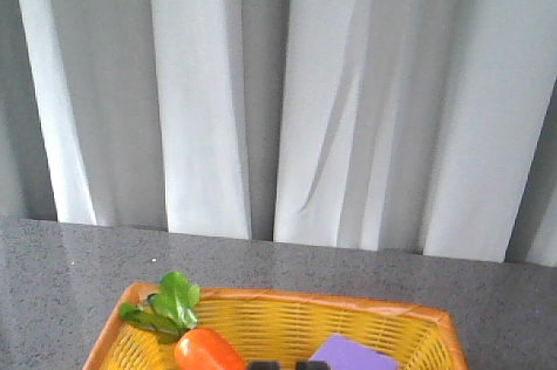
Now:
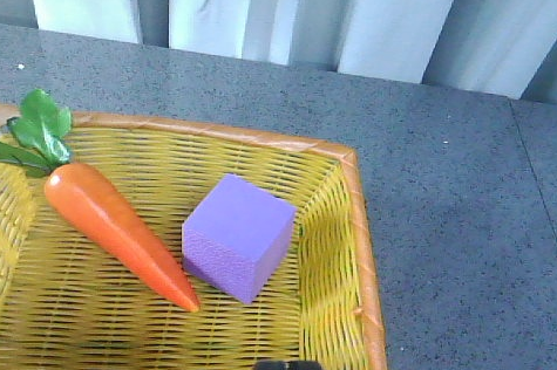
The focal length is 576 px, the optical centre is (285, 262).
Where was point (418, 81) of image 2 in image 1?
[501, 260]
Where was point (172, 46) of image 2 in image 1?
[277, 240]
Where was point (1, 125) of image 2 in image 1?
[143, 300]
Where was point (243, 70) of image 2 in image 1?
[338, 256]
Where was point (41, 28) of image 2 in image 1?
[171, 231]
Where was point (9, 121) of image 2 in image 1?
[149, 296]
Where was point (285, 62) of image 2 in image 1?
[375, 248]
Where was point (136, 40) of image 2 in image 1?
[247, 237]
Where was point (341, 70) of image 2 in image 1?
[427, 253]
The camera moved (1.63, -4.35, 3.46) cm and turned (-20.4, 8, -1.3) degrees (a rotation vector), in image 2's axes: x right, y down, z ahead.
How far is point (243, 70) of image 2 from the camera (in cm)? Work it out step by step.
Match in image 1: (338, 256)
Lens distortion: small
Corrected for the turn = (338, 256) rotated by (20.4, -8, 1.3) degrees = (260, 41)
Parallax in y = 41 - 70 = -29 px
Pixels from centre = 41 - 262 = -221 px
Depth = (focal length * move down - pixels from centre * move ahead) / parallax = (576 * (-4.35) - (-221) * 3.46) / (-29) = (-2505.6 - (-764.66)) / (-29) = -1740.94 / (-29) = 60.0 cm
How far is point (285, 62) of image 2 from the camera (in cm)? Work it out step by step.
Match in image 1: (375, 248)
Lens distortion: small
Corrected for the turn = (375, 248) rotated by (20.4, -8, 1.3) degrees = (299, 34)
Parallax in y = 34 - 62 = -28 px
Pixels from centre = 34 - 262 = -228 px
Depth = (focal length * move down - pixels from centre * move ahead) / parallax = (576 * (-4.35) - (-228) * 3.46) / (-28) = (-2505.6 - (-788.88)) / (-28) = -1716.72 / (-28) = 61.3 cm
